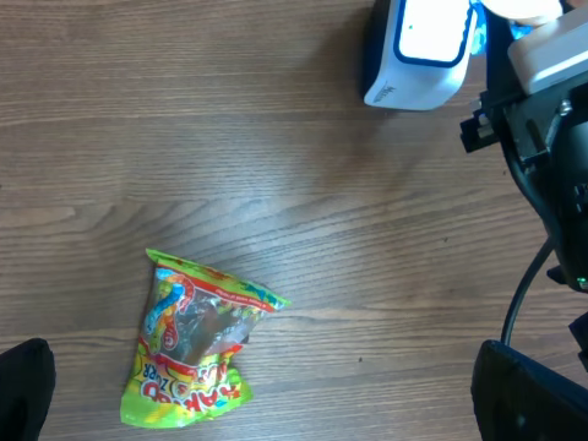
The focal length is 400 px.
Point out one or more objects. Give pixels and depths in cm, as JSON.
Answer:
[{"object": "scanner", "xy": [418, 50], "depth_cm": 39.3}]

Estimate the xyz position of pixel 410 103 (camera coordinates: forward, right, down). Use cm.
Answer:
(44.3, 12.5, -12.7)

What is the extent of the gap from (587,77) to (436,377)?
0.337 metres

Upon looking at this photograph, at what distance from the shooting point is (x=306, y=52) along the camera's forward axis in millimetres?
441

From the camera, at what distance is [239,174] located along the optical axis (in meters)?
0.417

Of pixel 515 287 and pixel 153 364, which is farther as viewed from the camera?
pixel 515 287

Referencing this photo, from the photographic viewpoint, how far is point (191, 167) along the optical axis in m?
0.407

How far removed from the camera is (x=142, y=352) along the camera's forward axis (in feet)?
1.235

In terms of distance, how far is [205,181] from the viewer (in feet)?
1.340

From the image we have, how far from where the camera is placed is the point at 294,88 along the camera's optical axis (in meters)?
0.436

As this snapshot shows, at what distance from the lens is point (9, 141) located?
1.213 ft

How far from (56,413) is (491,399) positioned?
41.6 centimetres

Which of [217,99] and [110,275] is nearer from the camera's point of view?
[110,275]

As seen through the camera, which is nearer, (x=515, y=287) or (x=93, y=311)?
(x=93, y=311)

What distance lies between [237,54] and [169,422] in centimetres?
38.0

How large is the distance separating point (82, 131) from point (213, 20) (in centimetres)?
18.3

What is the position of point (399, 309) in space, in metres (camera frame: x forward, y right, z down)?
(0.445, 0.114, 0.097)

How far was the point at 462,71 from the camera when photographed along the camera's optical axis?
40.7 cm
